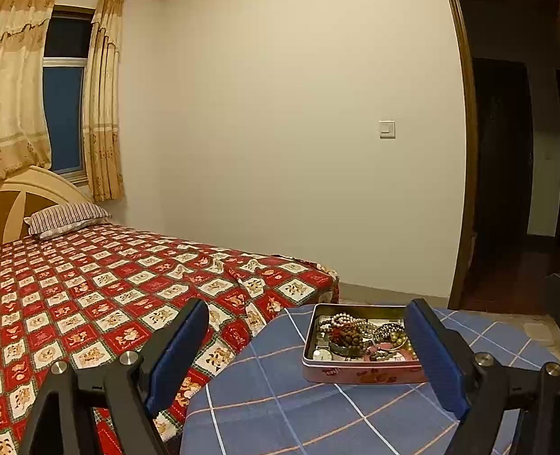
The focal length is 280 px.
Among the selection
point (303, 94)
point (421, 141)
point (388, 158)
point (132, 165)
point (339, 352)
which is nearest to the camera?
point (339, 352)

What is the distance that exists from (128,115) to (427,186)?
93.30 inches

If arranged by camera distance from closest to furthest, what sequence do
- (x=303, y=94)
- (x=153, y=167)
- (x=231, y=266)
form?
(x=231, y=266), (x=303, y=94), (x=153, y=167)

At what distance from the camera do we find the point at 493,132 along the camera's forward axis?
2143 millimetres

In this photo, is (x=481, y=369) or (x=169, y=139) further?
(x=169, y=139)

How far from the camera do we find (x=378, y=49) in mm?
1234

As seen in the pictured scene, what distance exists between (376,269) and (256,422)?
1.43 m

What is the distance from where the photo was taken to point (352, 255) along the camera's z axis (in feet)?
5.35

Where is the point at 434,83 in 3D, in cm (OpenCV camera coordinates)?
(79.7, -76.4, 114.2)

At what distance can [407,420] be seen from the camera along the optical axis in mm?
265

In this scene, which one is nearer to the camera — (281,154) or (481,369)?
(481,369)

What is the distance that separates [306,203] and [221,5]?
175.0cm

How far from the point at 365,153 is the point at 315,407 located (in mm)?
1371

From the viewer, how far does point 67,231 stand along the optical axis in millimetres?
1336

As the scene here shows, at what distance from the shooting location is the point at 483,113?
214.9cm

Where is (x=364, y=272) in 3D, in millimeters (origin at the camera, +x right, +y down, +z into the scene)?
(517, 281, 1618)

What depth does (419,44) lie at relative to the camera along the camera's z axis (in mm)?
1110

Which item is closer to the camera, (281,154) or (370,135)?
(370,135)

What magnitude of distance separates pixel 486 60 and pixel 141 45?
353.8 cm

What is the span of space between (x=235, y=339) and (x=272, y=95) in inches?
61.52

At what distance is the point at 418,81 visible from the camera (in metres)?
1.18

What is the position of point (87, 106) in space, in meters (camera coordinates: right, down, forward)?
(-1.525, -0.922, 1.605)

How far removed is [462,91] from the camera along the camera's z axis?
3.523ft
